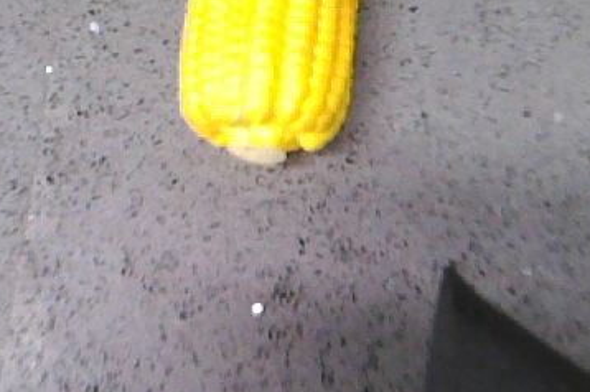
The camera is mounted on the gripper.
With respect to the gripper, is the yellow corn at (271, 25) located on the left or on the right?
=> Right
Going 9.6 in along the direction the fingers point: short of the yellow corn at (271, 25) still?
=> No
